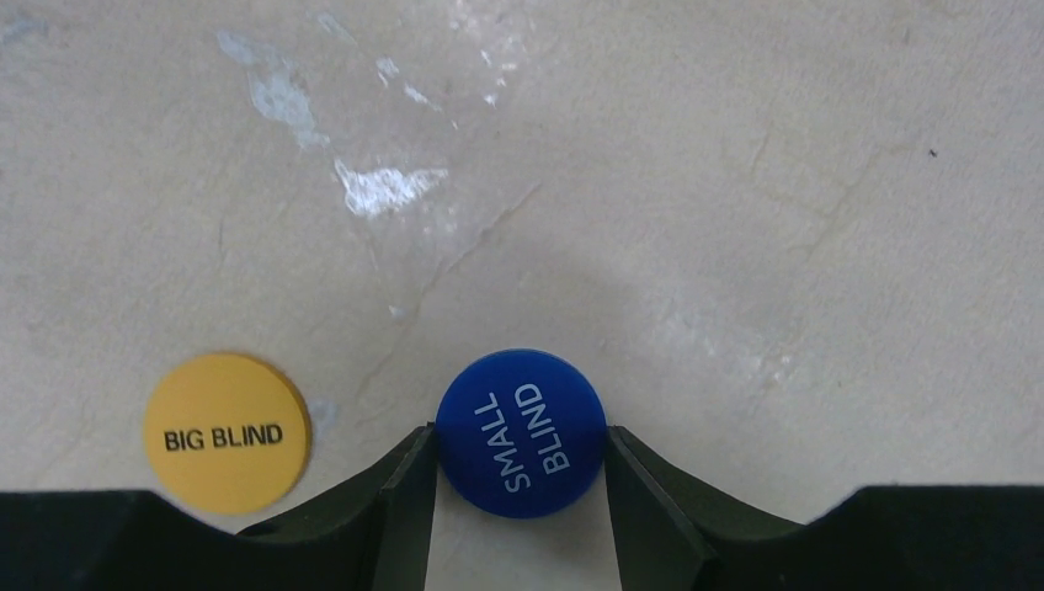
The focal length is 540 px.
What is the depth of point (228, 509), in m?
0.156
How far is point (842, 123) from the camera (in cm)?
14.6
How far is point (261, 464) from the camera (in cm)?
15.5
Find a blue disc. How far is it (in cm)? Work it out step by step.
Position in the image: (520, 421)
Edges: (521, 350), (521, 517)
Apparent size = 517 - 350 = 167 px
Real size ≈ 4.6 cm
Depth = focal length × real size / apparent size = 540 × 4.6 / 167 = 14.9 cm
